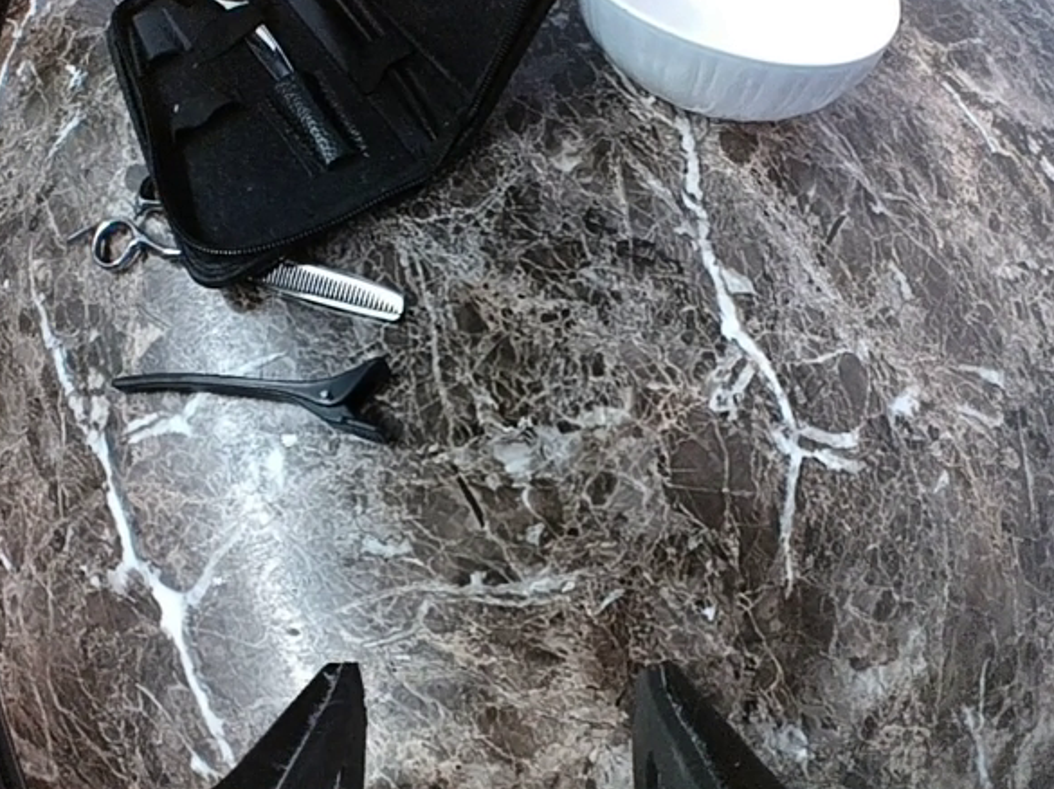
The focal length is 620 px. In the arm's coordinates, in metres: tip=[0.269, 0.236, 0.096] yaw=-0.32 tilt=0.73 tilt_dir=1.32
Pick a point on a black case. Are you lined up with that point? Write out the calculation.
Black case: pixel (408, 38)
Going straight down, the gripper lands at: (519, 633)
Offset right in the image ≈ -0.040 m
Offset up in the image ≈ 0.219 m
Image right, in the arm's axes = (cos(yaw), sin(yaw)) = (cos(-0.32), sin(-0.32)) = (0.949, -0.315)
Image up, in the arm's axes = (-sin(yaw), cos(yaw)) = (0.315, 0.949)
Move = offset right · image right + offset up · image up = -0.040 · (0.949, -0.315) + 0.219 · (0.315, 0.949) = (0.031, 0.220) m
New position = tip + move = (0.269, 0.236) + (0.031, 0.220) = (0.300, 0.456) m
Distance to move = √(0.031² + 0.220²) = 0.222 m
Lined up (within 0.02 m)? 0.222 ≥ 0.02, so no
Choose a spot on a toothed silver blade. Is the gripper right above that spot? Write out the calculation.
Toothed silver blade: pixel (307, 281)
Going straight down, the gripper lands at: (519, 633)
Offset right in the image ≈ -0.073 m
Offset up in the image ≈ 0.117 m
Image right, in the arm's axes = (cos(yaw), sin(yaw)) = (cos(-0.32), sin(-0.32)) = (0.949, -0.315)
Image up, in the arm's axes = (-sin(yaw), cos(yaw)) = (0.315, 0.949)
Move = offset right · image right + offset up · image up = -0.073 · (0.949, -0.315) + 0.117 · (0.315, 0.949) = (-0.032, 0.134) m
New position = tip + move = (0.269, 0.236) + (-0.032, 0.134) = (0.237, 0.370) m
Distance to move = √((-0.032)² + 0.134²) = 0.138 m
Lined up (within 0.02 m)? 0.138 ≥ 0.02, so no
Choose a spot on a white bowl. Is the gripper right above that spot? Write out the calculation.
White bowl: pixel (735, 33)
Going straight down, the gripper lands at: (519, 633)
Offset right in the image ≈ 0.069 m
Offset up in the image ≈ 0.163 m
Image right, in the arm's axes = (cos(yaw), sin(yaw)) = (cos(-0.32), sin(-0.32)) = (0.949, -0.315)
Image up, in the arm's axes = (-sin(yaw), cos(yaw)) = (0.315, 0.949)
Move = offset right · image right + offset up · image up = 0.069 · (0.949, -0.315) + 0.163 · (0.315, 0.949) = (0.117, 0.133) m
New position = tip + move = (0.269, 0.236) + (0.117, 0.133) = (0.386, 0.369) m
Distance to move = √(0.117² + 0.133²) = 0.177 m
Lined up (within 0.02 m)? 0.177 ≥ 0.02, so no
